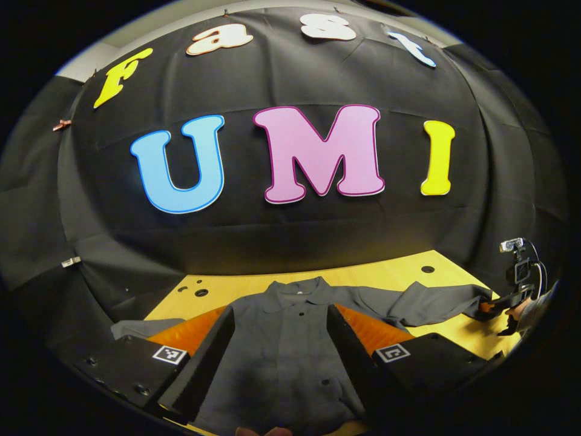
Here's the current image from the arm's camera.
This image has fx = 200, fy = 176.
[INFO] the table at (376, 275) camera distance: 62 centimeters
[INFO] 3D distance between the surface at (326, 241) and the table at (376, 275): 24 centimeters
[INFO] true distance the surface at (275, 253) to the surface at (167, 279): 53 centimeters
